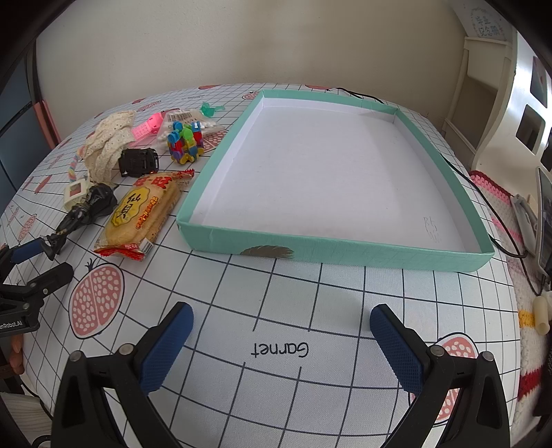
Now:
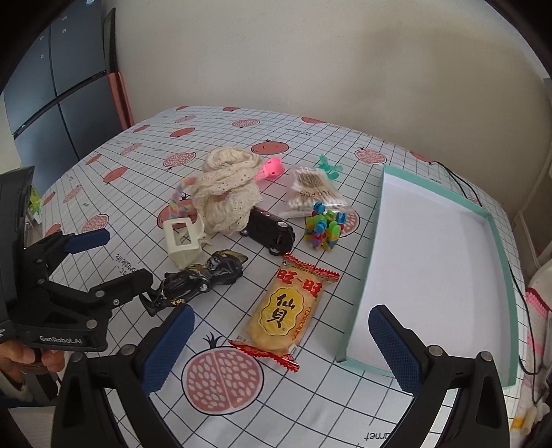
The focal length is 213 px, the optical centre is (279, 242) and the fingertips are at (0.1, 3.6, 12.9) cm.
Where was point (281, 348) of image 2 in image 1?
[125, 239]
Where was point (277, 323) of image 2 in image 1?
[123, 215]
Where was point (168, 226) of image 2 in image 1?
[67, 189]
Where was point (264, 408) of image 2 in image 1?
[125, 320]
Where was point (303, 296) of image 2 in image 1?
[149, 189]
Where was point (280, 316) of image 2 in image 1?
[126, 209]
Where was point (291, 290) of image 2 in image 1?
[140, 189]
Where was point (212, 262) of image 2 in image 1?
[89, 194]
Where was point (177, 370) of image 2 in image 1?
[66, 302]
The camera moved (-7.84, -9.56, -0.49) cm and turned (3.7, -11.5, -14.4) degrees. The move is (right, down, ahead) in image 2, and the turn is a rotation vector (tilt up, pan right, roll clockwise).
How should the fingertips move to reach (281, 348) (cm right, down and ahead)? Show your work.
Same point in image 1: (125, 239)
Lens distortion: too large to triangulate
Depth: about 14.3 cm
Right of the camera: about 0.1 cm
Down from the camera: about 7.8 cm
Offset = (right, down, depth) - fingertips = (0.1, 7.8, 14.3) - (0.1, 3.6, 12.9) = (0.0, 4.2, 1.4) cm
If I closed now, would that point be between the fingertips? no
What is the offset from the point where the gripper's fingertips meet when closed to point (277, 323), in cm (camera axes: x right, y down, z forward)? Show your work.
Same point in image 1: (123, 215)
Lens distortion: too large to triangulate
Depth: about 15.0 cm
Right of the camera: about -0.2 cm
Down from the camera: about 6.0 cm
Offset = (right, down, depth) - fingertips = (-0.2, 6.0, 15.0) - (0.1, 3.6, 12.9) = (-0.3, 2.4, 2.1) cm
If I closed now, would that point be between the fingertips? no
